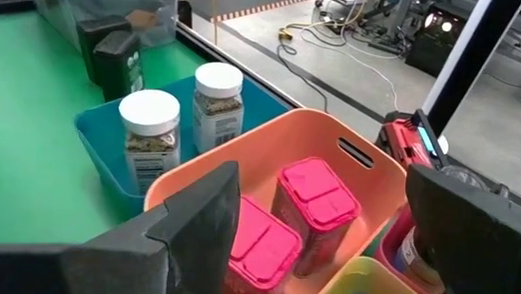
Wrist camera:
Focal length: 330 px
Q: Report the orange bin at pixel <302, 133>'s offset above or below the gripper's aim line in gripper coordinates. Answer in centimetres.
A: In the gripper frame, the vertical correction needed to align with the orange bin at pixel <302, 133> is 8.4 centimetres down.
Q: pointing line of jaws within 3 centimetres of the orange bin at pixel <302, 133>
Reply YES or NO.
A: NO
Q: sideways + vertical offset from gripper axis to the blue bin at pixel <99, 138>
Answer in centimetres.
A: The sideways and vertical offset from the gripper's axis to the blue bin at pixel <99, 138> is 21.0 centimetres left and 7.5 centimetres down.
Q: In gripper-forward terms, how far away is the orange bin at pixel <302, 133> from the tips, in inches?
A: 9.2 inches or so.
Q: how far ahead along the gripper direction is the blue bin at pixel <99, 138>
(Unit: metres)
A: The blue bin at pixel <99, 138> is 0.199 metres ahead.
